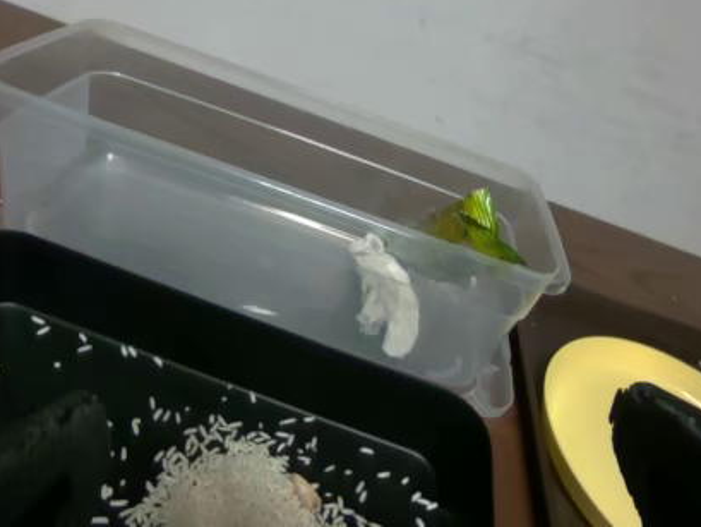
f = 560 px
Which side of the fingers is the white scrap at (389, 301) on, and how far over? To line the gripper up with the white scrap at (389, 301), it needs to move 17 mm right.
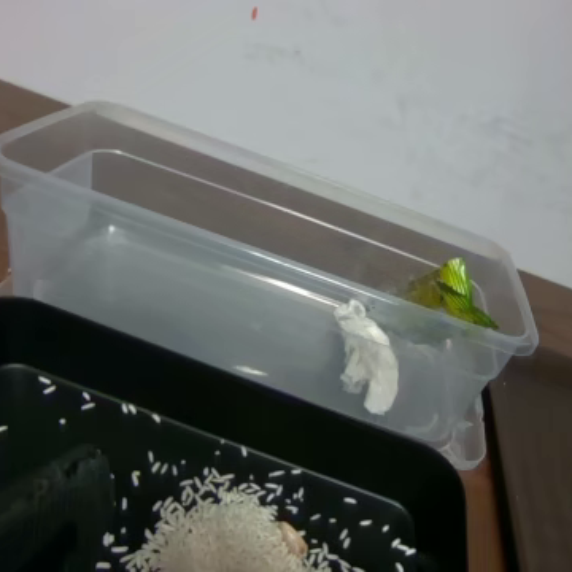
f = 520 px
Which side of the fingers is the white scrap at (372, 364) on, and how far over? To line the gripper up with the white scrap at (372, 364), it needs to move 17 mm right.
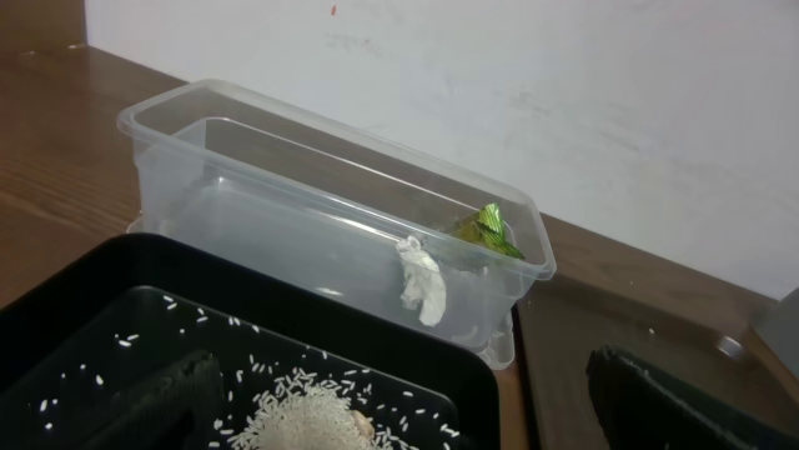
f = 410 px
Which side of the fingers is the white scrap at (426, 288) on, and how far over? To line the gripper up with the white scrap at (426, 288), it needs to move 17 mm right.
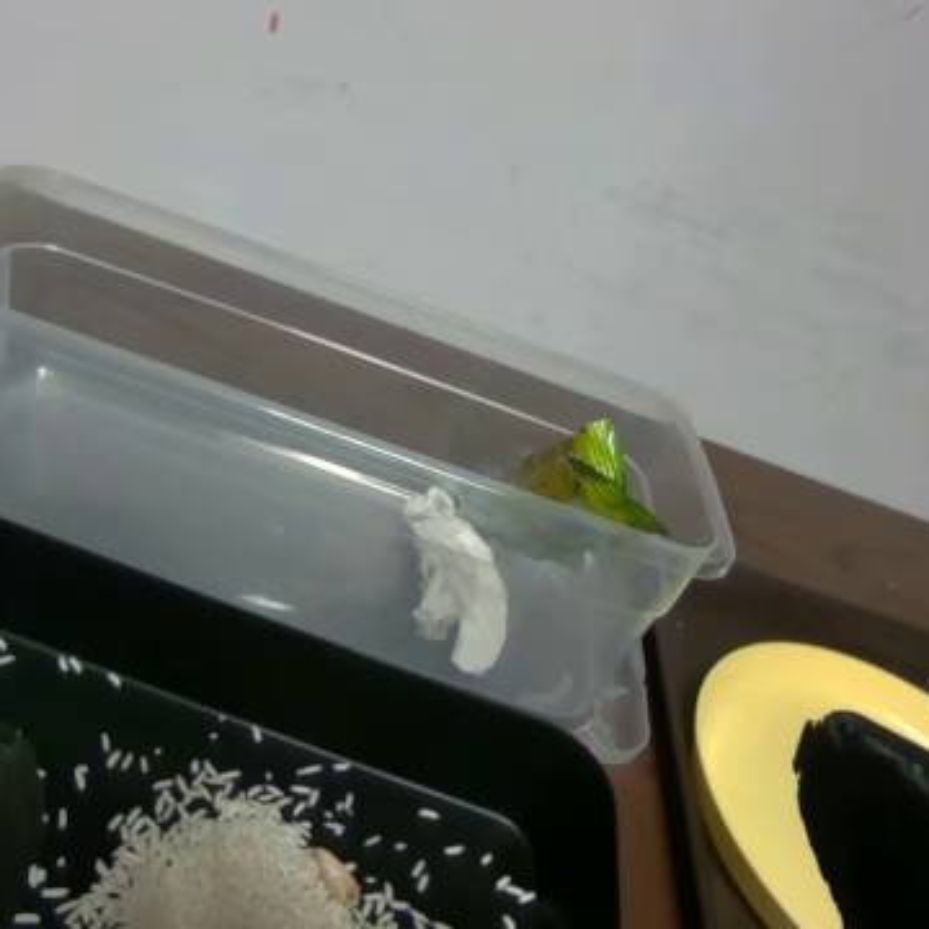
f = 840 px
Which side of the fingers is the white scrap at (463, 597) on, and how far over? To line the gripper up with the white scrap at (463, 597), it needs to move 17 mm right.
